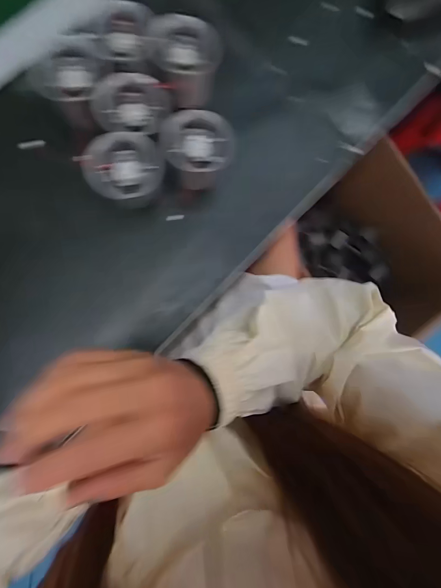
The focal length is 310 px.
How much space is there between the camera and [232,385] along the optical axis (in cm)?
22.9

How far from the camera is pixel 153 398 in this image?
0.17 meters

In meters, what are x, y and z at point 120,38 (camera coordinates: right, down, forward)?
(-0.090, -0.230, 0.277)

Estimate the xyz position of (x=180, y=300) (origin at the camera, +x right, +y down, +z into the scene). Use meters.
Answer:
(-0.045, 0.007, 0.343)

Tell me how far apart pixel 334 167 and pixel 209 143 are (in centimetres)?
15.3

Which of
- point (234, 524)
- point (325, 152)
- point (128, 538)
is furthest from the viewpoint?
point (325, 152)

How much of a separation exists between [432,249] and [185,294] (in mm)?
715

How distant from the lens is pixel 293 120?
1.159 ft

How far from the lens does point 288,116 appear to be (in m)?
0.35

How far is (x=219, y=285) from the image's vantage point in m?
0.33

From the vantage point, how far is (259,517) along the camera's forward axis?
0.664ft

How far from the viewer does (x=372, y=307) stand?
30.1 cm

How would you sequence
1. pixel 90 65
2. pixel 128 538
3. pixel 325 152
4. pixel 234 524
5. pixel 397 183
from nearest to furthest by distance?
pixel 234 524 < pixel 128 538 < pixel 90 65 < pixel 325 152 < pixel 397 183

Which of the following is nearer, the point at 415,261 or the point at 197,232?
the point at 197,232

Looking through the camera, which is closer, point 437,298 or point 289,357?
point 289,357

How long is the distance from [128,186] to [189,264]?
10.3cm

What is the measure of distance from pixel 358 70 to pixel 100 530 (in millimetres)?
552

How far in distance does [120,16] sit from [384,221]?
2.617 ft

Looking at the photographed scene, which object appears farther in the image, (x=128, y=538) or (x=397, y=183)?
(x=397, y=183)

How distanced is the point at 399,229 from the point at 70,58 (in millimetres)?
826

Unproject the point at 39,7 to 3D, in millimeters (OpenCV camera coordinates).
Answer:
(-193, -306, 329)

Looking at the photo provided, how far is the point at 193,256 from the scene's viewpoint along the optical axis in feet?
1.12

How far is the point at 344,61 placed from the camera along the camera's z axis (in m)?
0.37
